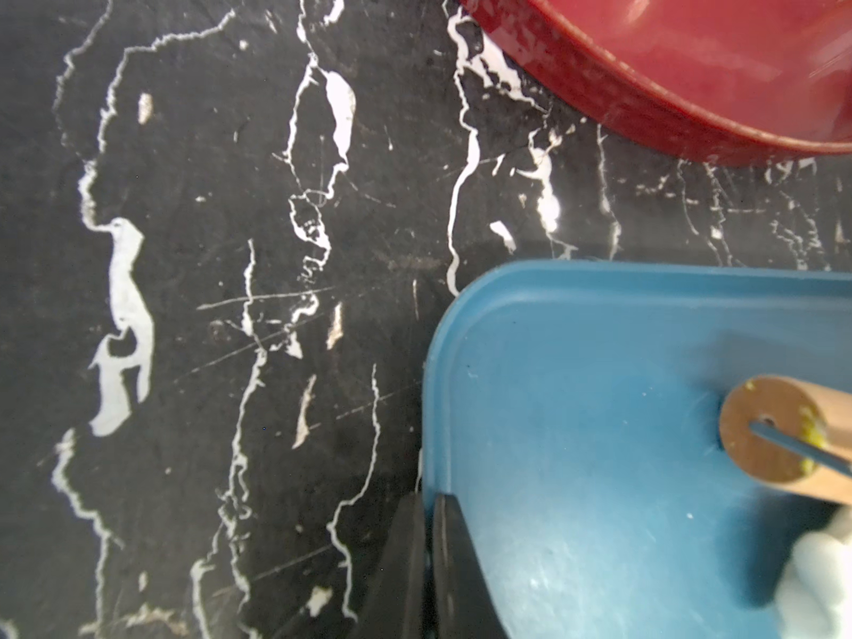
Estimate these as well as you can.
**How far do the arm's fingertips sit from the blue tray at (x=586, y=365) (centimeters)? Roughly is fine. Digits only.**
6

**I need to line up with the wooden roller at (x=845, y=424). How far sideways (centimeters)? Roughly is fine.**
right by 10

